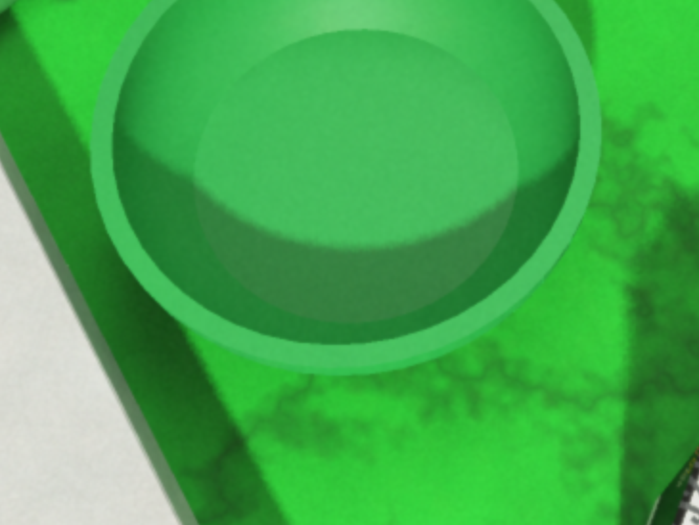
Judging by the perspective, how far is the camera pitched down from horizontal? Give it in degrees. 68
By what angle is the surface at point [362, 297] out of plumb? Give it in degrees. 90
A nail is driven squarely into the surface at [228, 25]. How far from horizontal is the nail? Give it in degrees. 35
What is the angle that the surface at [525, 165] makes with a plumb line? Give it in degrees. 52
